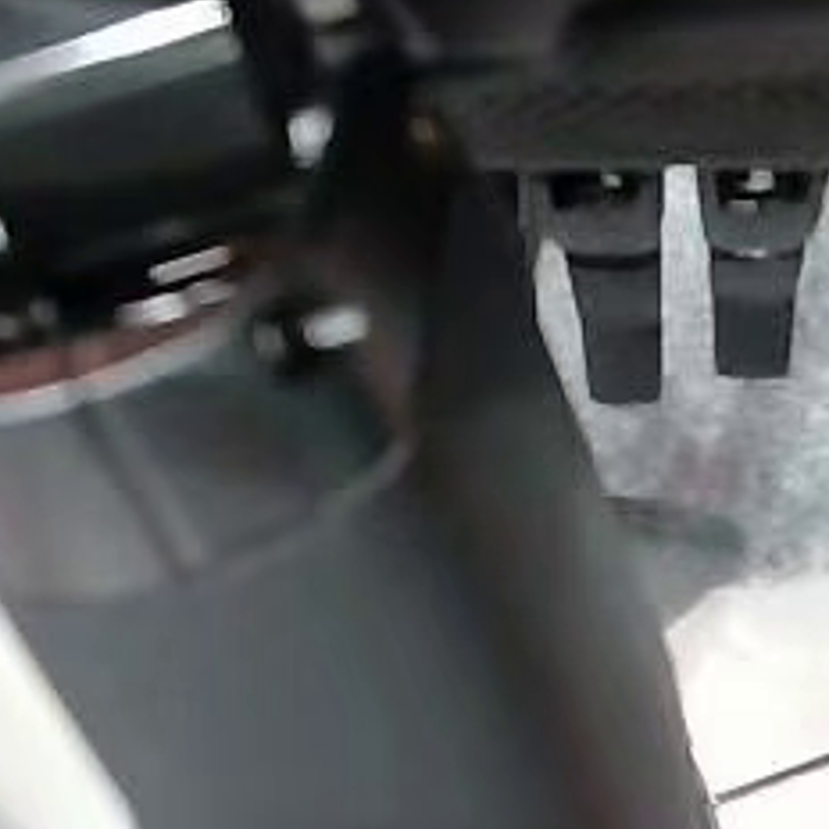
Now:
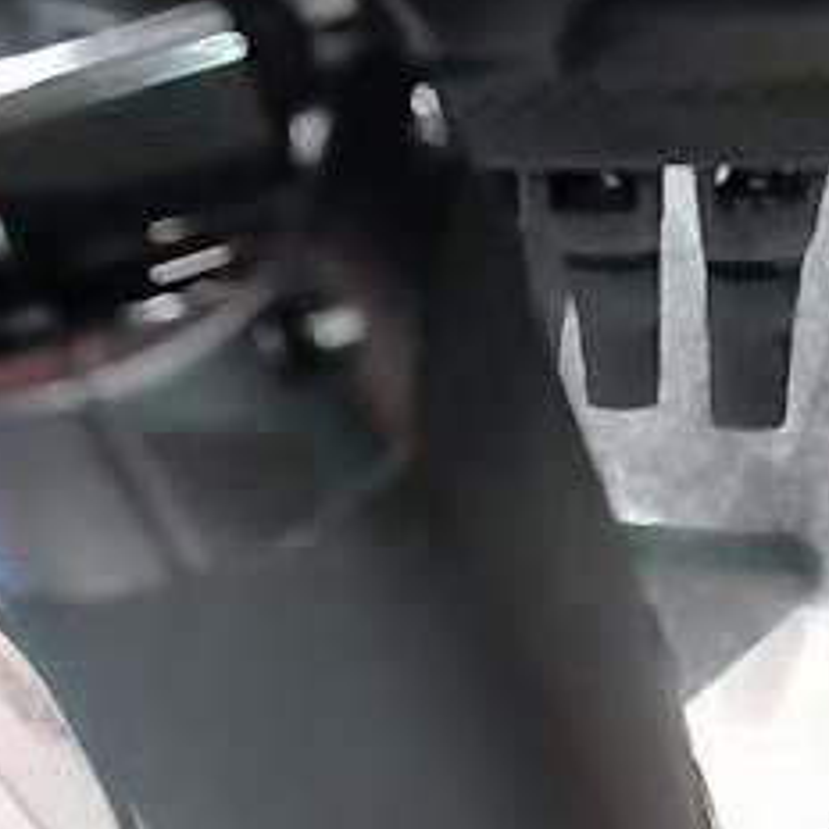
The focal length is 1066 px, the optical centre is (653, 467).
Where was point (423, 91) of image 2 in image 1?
on the gripper
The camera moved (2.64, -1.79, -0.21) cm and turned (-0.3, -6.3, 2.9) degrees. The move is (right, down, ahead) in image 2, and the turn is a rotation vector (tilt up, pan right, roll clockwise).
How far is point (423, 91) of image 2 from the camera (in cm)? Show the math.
Match in image 1: it moves with the camera, so can't triangulate
Depth ≈ 5.5 cm
